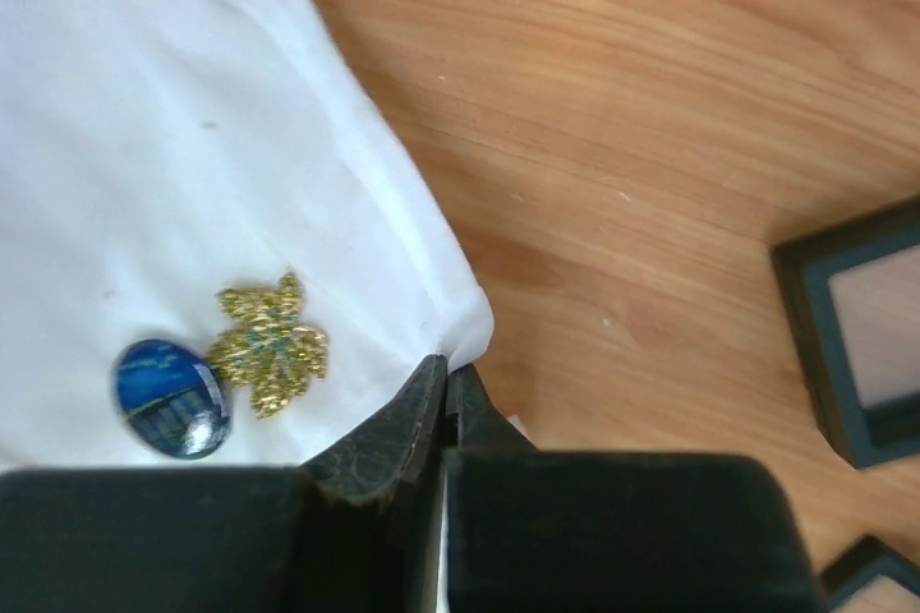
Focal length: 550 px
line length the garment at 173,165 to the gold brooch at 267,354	66 millimetres
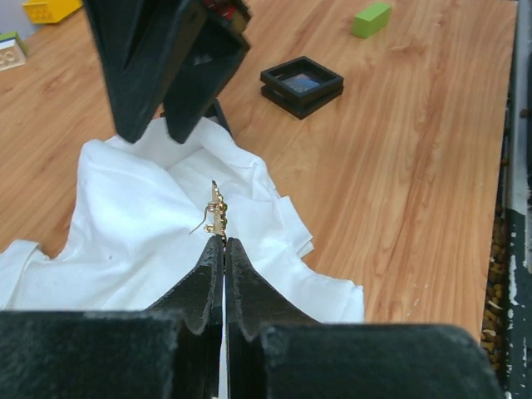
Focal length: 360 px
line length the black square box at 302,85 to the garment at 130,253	291 millimetres
